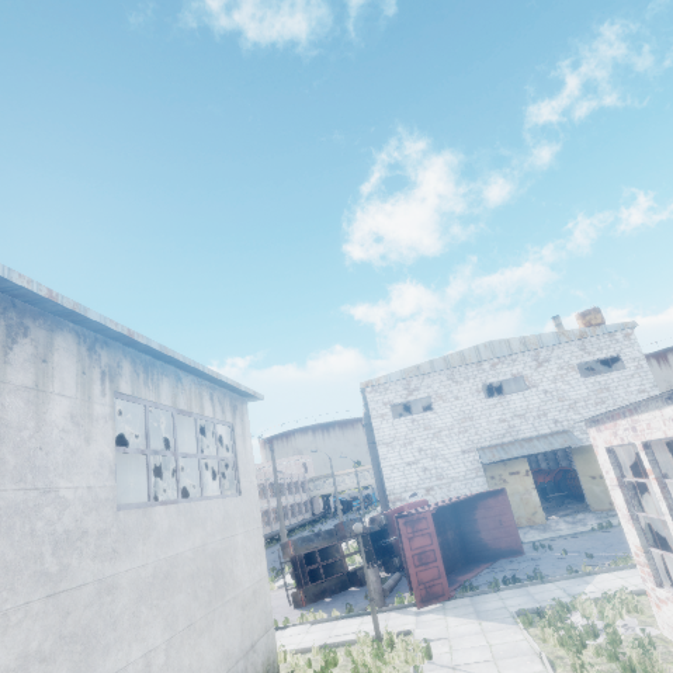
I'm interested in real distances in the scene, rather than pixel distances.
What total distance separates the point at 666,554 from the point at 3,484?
12247 mm

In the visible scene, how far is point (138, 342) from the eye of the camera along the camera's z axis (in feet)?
29.1

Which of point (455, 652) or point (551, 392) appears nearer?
point (455, 652)

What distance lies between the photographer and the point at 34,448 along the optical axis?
6.34 m

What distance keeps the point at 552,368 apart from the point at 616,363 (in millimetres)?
6694

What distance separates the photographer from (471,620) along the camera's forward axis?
14046 millimetres

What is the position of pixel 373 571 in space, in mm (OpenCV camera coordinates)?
(1460, 9251, 17735)

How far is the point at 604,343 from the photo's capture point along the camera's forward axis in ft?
98.8

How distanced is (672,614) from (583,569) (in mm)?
7261

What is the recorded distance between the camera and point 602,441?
36.8 feet

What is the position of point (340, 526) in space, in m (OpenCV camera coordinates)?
(0.25, 9.81, 23.25)

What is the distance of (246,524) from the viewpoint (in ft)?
42.1

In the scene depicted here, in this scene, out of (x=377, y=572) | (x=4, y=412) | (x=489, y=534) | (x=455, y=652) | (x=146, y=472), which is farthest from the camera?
(x=489, y=534)

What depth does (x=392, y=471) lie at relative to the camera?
99.1 ft

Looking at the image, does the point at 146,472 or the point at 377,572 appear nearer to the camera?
the point at 146,472

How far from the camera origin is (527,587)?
16.2m

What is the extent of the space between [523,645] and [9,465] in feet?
40.0

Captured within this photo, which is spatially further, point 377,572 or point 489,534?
point 489,534

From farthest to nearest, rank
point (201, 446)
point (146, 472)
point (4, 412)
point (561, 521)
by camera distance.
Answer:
point (561, 521)
point (201, 446)
point (146, 472)
point (4, 412)

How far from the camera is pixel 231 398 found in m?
13.9

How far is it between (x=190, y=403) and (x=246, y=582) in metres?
5.04

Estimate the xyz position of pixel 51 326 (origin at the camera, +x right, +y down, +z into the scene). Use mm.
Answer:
(-4500, -144, 7193)

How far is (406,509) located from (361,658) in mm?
11330
